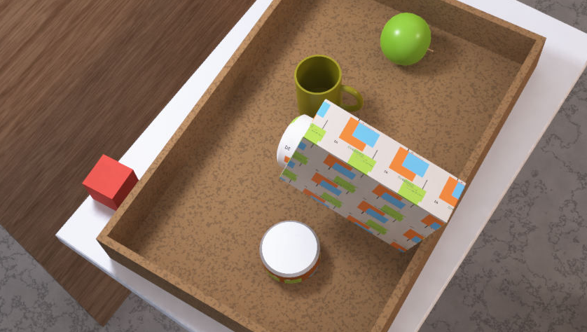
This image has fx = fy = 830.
Question: the camera and the can at x=290, y=251 less than 230 cm apart? True or false?
Answer: True

Question: Compute the depth of point x=302, y=190 in camera coordinates.
Answer: 112.1 cm

Question: If I drew a straight line from the box at x=371, y=178 to the mug at x=321, y=80, how long would it be?
Answer: 34.2 cm

Question: In this image, which is closer: point x=122, y=239 or the box at x=371, y=178?
Answer: The box at x=371, y=178

Question: Using depth, how far is the can at x=290, y=251 from point x=237, y=154?
Answer: 19.6 cm

